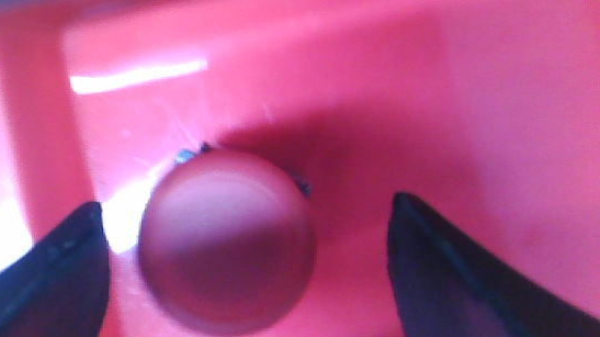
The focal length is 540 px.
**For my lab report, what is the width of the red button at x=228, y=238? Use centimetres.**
3.9 cm

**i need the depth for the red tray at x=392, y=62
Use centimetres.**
19.2 cm

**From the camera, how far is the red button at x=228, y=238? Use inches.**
4.6 in

